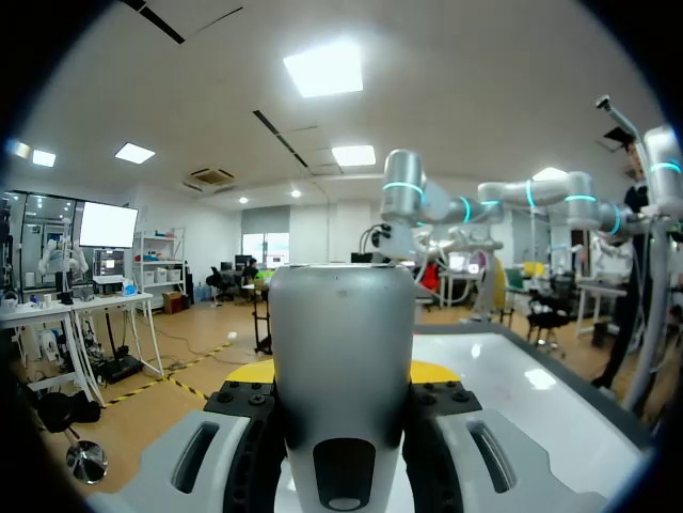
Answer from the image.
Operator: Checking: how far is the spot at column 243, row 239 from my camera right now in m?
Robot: 5.30 metres.
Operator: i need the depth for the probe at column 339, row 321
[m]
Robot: 0.06 metres.
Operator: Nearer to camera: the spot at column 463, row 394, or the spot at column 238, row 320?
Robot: The spot at column 463, row 394.
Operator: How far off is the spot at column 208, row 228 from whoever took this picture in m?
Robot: 4.64 metres.
